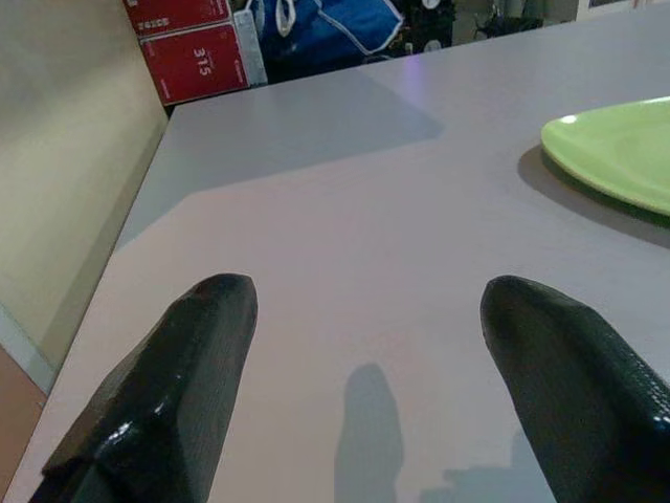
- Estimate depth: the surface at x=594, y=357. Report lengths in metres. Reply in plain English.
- Its depth is about 0.066 metres.
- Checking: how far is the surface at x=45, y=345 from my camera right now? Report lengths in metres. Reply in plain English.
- Its depth is about 0.278 metres.
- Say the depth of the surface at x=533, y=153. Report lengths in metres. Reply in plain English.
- Roughly 0.338 metres from the viewpoint.
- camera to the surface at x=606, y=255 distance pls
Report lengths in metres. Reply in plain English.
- Estimated at 0.227 metres.
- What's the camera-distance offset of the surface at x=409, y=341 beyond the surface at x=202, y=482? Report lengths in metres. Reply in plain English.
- Close to 0.129 metres.
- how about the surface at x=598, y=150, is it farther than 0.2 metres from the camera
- yes
